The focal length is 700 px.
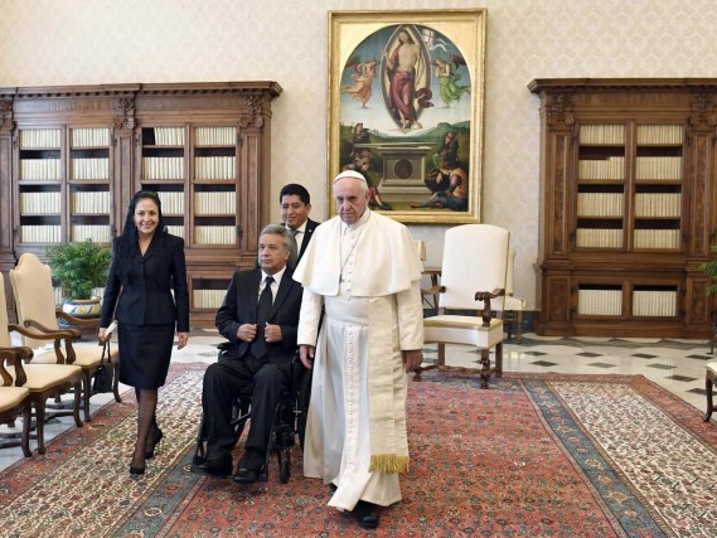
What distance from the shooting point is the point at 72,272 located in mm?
7500

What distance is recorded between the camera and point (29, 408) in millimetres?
3952

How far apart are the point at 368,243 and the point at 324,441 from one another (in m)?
1.02

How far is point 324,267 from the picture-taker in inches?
131

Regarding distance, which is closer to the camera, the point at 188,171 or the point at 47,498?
the point at 47,498

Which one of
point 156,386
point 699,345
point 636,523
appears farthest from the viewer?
point 699,345

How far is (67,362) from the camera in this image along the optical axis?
15.0 feet

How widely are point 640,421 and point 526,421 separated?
0.79 meters

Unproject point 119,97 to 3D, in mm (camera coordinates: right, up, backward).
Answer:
(-3011, 2155, -8789)

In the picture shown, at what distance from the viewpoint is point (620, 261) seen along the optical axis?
8532 mm

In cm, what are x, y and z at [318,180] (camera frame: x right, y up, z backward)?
(-53, 116, -917)

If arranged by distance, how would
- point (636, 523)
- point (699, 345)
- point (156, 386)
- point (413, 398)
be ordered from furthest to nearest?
1. point (699, 345)
2. point (413, 398)
3. point (156, 386)
4. point (636, 523)

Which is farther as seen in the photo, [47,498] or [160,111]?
[160,111]

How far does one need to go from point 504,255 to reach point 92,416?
148 inches

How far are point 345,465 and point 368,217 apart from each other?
1.16 m

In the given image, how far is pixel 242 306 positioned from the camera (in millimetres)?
3942

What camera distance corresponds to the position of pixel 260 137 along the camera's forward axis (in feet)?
28.7

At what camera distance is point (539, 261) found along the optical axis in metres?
8.80

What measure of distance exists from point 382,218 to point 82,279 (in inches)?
208

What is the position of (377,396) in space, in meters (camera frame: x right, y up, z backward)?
(0.09, -0.58, -3.18)

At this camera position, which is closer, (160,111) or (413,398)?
(413,398)

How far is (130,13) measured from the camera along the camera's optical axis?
921 centimetres

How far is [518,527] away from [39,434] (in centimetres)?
271
